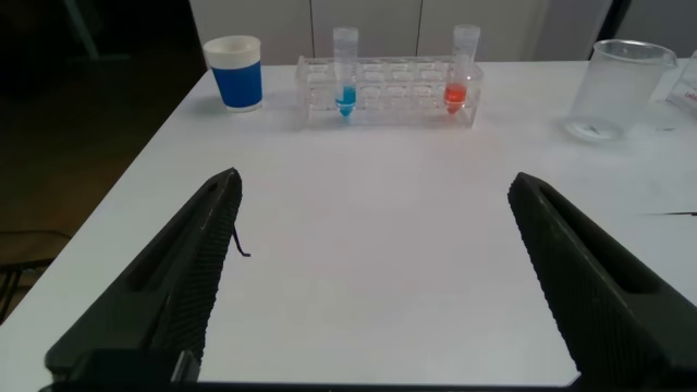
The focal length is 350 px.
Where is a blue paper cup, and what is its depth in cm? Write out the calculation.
Location: (233, 52)
Endpoints: (231, 36), (234, 111)
Apparent size = √((234 − 231)² + (111 − 36)²) = 75 px
True size ≈ 10.7 cm
Distance = focal length × true size / apparent size = 350 × 10.7 / 75 = 49.9 cm
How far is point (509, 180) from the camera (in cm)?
39.1
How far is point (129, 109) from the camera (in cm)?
227.2
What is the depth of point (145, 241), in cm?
33.2
